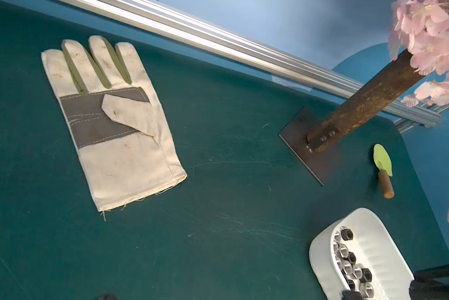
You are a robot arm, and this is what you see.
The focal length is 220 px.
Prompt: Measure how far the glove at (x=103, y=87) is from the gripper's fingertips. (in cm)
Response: About 34.0 centimetres from the glove.

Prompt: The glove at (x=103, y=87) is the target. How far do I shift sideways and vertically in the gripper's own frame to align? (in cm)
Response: The gripper should go 18.7 centimetres left and 3.3 centimetres up.

